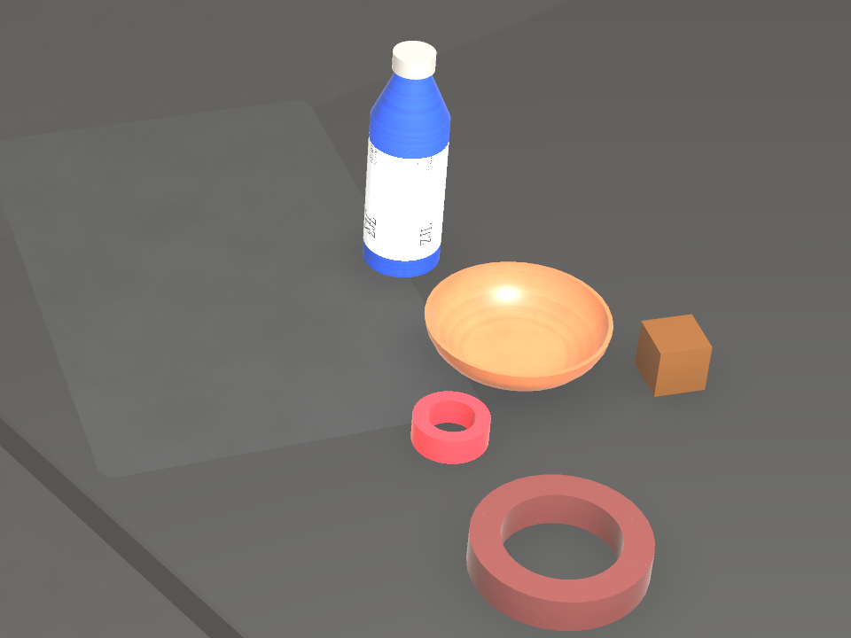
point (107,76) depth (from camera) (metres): 3.16
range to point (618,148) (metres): 1.77
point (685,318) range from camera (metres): 1.54
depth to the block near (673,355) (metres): 1.51
